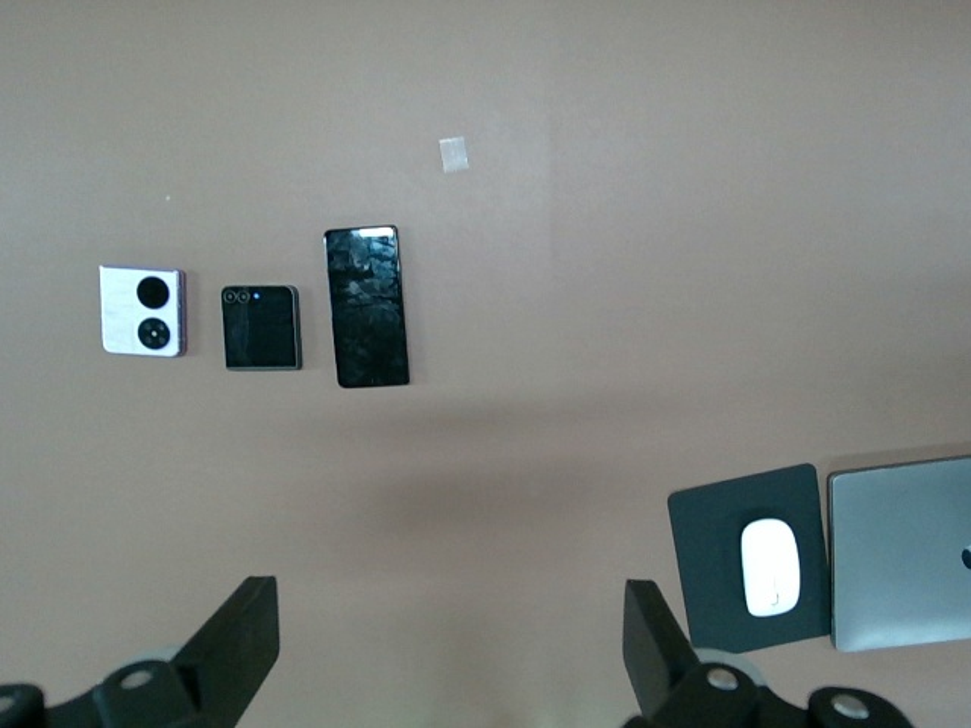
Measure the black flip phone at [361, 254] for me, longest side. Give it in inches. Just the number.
6.2
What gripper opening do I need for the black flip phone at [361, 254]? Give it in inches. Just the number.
2.7
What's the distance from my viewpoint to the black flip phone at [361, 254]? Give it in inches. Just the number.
22.7
